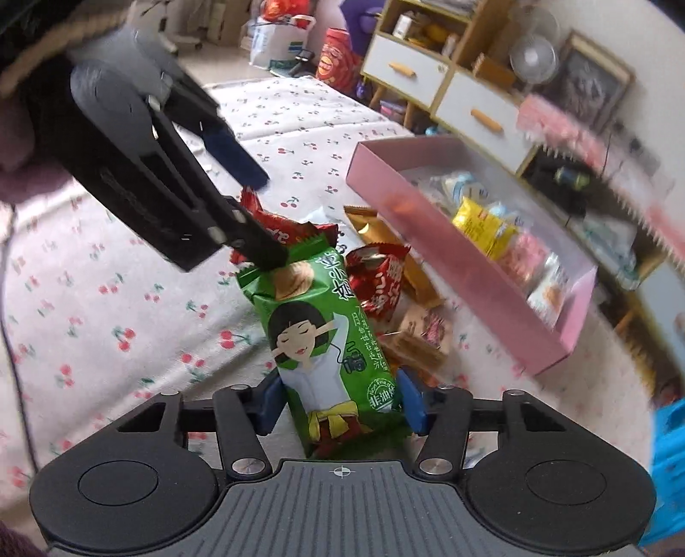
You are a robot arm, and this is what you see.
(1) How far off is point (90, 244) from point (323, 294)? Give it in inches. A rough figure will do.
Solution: Somewhere around 7 inches.
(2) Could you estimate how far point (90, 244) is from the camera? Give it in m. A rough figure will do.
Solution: The depth is 0.17 metres.
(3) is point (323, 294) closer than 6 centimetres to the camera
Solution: Nope.
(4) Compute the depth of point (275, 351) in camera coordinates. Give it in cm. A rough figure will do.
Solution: About 12 centimetres from the camera.
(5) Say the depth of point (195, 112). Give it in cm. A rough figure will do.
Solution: Approximately 14 centimetres.
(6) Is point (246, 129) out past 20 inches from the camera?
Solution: Nope.
